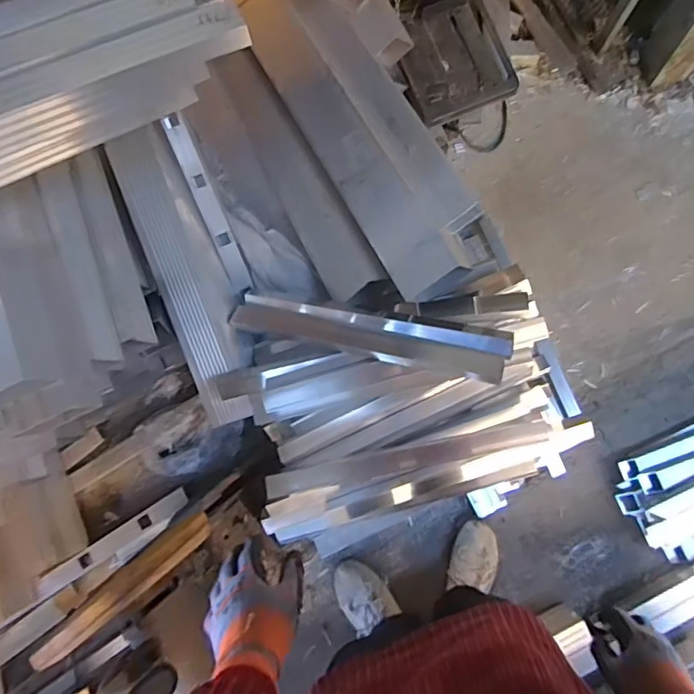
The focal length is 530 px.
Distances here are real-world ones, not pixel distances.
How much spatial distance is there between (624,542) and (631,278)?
59.5 cm

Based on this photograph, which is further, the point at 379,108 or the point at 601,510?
the point at 601,510

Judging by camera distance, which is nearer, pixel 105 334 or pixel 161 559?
pixel 161 559

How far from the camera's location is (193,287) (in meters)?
1.068

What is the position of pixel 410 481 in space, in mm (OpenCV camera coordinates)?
(151, 292, 1284)

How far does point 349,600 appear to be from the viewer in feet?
4.008

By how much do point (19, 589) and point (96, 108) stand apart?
915mm

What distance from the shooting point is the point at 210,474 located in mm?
1314

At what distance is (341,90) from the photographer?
985mm

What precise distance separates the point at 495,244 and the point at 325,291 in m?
0.461

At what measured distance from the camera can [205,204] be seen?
1.070m

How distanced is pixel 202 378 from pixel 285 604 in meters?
0.615

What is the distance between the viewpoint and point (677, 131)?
125.7 centimetres

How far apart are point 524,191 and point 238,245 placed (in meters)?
0.699

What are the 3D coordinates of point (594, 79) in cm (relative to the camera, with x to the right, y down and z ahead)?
(65.5, -70.8, 125.9)

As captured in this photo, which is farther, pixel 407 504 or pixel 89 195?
pixel 407 504

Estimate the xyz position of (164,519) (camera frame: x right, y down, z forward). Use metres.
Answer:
(-0.384, 0.350, 1.268)

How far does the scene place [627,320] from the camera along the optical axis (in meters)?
1.255

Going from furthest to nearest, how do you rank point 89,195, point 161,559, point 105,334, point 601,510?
1. point 601,510
2. point 89,195
3. point 105,334
4. point 161,559

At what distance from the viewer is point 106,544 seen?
4.226ft

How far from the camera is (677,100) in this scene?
1.273 metres

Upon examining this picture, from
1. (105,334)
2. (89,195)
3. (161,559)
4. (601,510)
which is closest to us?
(161,559)

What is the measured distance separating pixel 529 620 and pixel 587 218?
94.4 cm
